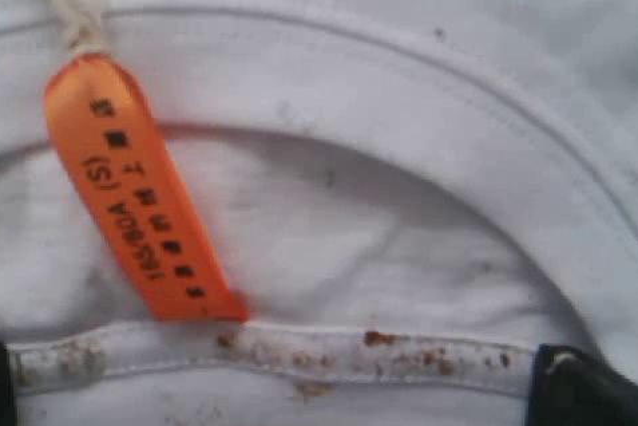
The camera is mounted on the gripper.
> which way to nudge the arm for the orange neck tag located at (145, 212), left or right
Left, as far as I can tell.
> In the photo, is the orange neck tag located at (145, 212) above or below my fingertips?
The orange neck tag located at (145, 212) appears above the fingertips in the photo.
